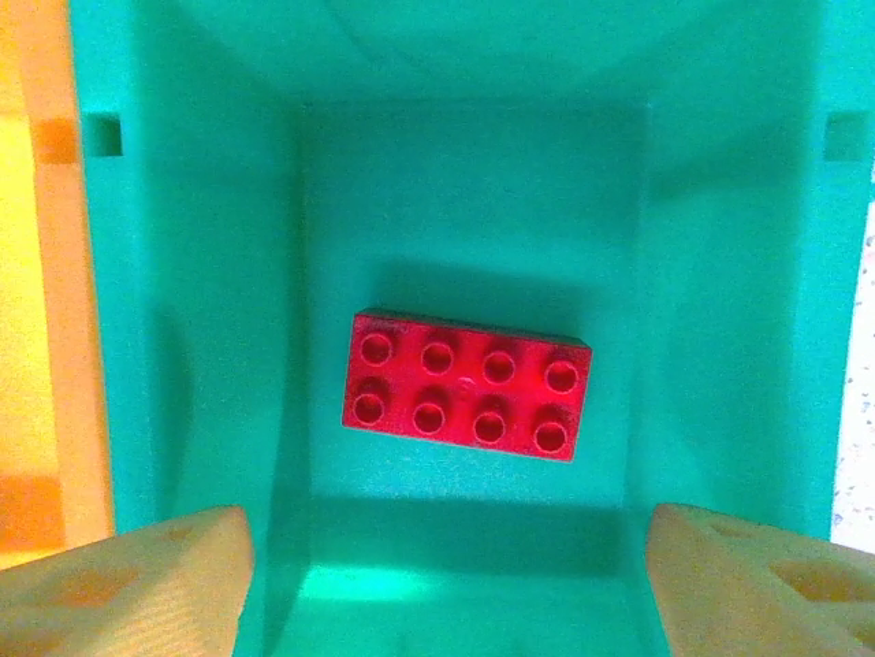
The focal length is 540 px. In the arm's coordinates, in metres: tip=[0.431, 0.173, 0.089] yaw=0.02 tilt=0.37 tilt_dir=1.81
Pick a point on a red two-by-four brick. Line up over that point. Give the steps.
Red two-by-four brick: pixel (468, 385)
Going straight down, the gripper lands at: (462, 444)
Offset right in the image: about 0.001 m
Offset up in the image: about 0.016 m
Image right, in the arm's axes = (cos(yaw), sin(yaw)) = (cos(0.02), sin(0.02)) = (1.000, 0.020)
Image up, in the arm's axes = (-sin(yaw), cos(yaw)) = (-0.020, 1.000)
Move = offset right * image right + offset up * image up = 0.001 * (1.000, 0.020) + 0.016 * (-0.020, 1.000) = (0.001, 0.016) m
Target = tip + move = (0.431, 0.173) + (0.001, 0.016) = (0.432, 0.189) m
Length of the move = sqrt(0.001^2 + 0.016^2) = 0.016 m
Lined up before moving (within 0.02 m)? 0.016 < 0.02, so yes
